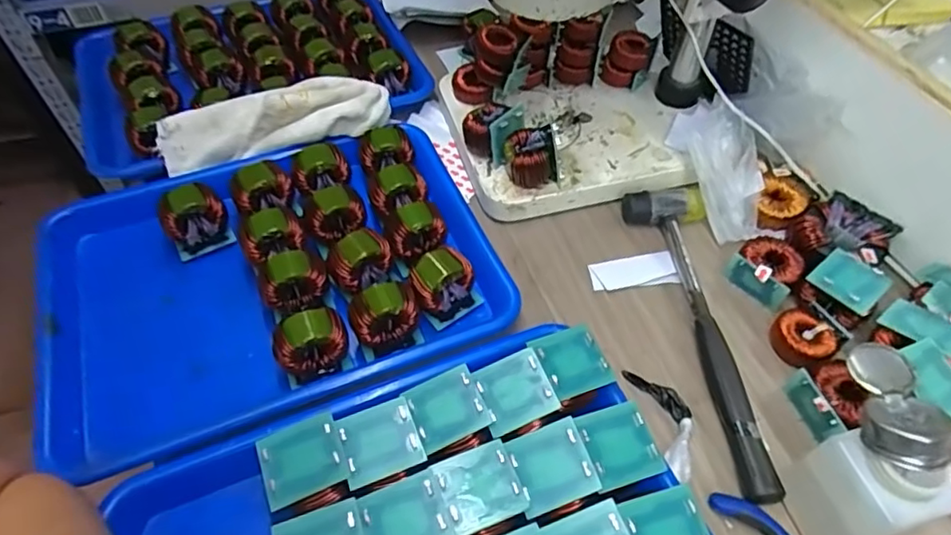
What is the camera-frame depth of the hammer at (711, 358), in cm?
45.4
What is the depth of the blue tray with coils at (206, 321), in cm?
45.8
